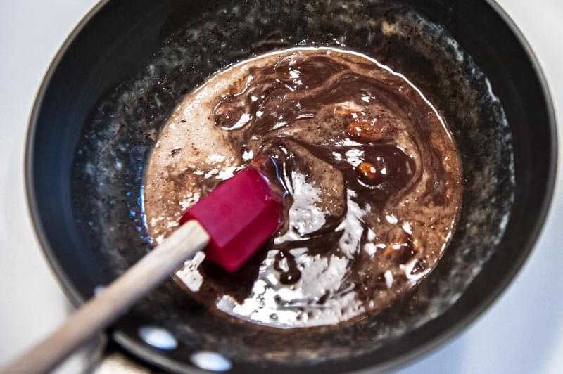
**Question:** Exceeds 11 inches in width: the melted chocolate?
**Answer:** nope

**Question:** Give the depth of the melted chocolate relative to the camera. Give it in inches. Number only.
**Answer:** 17.5

**Question:** Is the breadth of the spatula head smaller than 0.9 inches?
**Answer:** nope

